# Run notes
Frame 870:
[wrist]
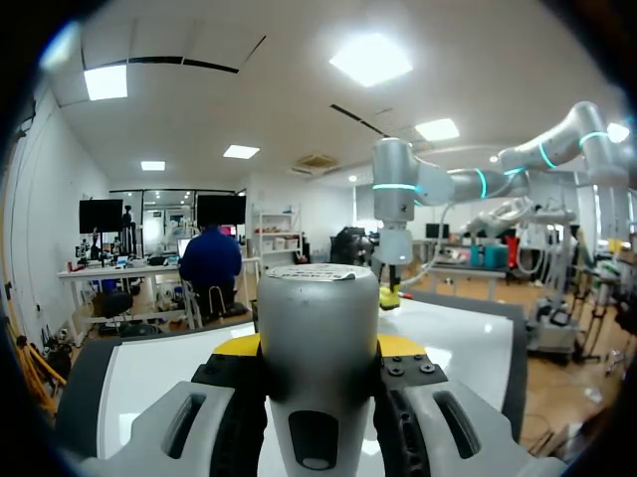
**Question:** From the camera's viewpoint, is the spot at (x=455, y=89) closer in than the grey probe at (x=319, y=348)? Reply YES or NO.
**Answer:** NO

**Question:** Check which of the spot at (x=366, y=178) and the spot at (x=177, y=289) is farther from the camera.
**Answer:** The farther one is the spot at (x=366, y=178).

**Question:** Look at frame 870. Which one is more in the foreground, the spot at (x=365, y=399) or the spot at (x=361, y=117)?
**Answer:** Pretty sure it's the spot at (x=365, y=399).

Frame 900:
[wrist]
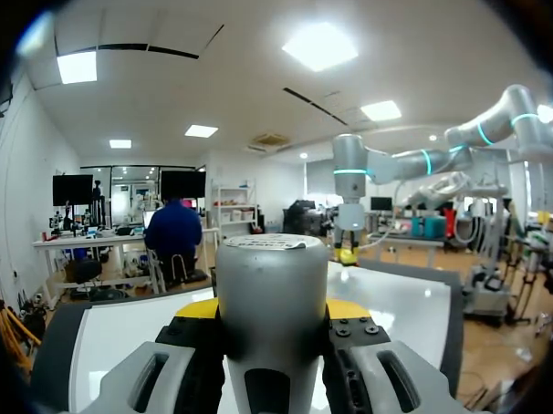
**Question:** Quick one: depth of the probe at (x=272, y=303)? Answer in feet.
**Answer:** Around 0.2 ft.

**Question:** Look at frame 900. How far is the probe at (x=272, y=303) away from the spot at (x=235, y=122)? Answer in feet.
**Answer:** It's about 12.7 ft.

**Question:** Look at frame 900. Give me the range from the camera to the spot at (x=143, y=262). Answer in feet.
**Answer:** 8.0 ft.

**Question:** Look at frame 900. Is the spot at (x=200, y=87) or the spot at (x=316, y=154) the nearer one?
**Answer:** Going with the spot at (x=200, y=87).

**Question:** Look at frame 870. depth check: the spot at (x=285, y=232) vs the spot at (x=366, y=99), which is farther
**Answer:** The spot at (x=285, y=232) is more distant.

